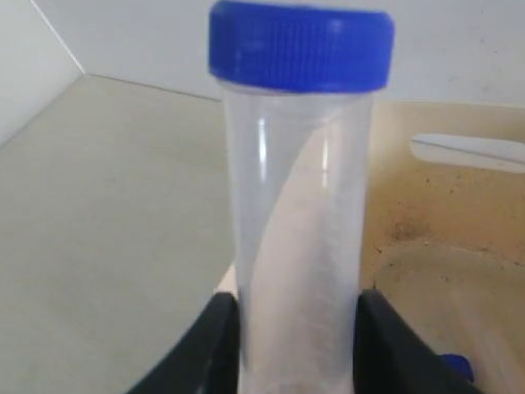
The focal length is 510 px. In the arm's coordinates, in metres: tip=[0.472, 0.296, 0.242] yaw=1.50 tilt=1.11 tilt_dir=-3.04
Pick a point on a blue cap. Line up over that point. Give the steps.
Blue cap: pixel (268, 46)
Going straight down, the gripper lands at: (293, 329)
Error right in the image ≈ 0.017 m, after correcting for the viewing angle (in raw pixels, the point is left of the landing spot)
Error up in the image ≈ 0.015 m
Image right, in the arm's axes = (cos(yaw), sin(yaw)) = (cos(1.50), sin(1.50)) = (0.071, 0.997)
Image up, in the arm's axes = (-sin(yaw), cos(yaw)) = (-0.997, 0.071)
Move = error right × image right + error up × image up = 0.017 × (0.071, 0.997) + 0.015 × (-0.997, 0.071) = (-0.014, 0.018) m
Target = tip + move = (0.472, 0.296) + (-0.014, 0.018) = (0.458, 0.314) m
Length of the move = √((-0.014)² + 0.018²) = 0.023 m
Lined up already (within 0.02 m)? 0.023 ≥ 0.02, so no
